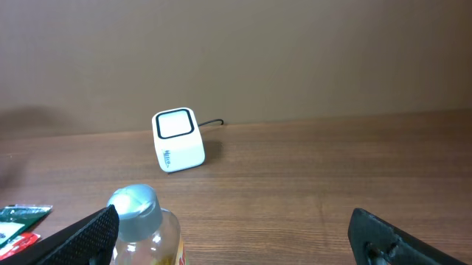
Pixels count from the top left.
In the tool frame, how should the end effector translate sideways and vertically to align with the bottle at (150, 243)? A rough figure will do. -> Go 5 centimeters left and 6 centimeters down.
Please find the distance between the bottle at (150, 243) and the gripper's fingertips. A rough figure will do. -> 9 centimeters away.
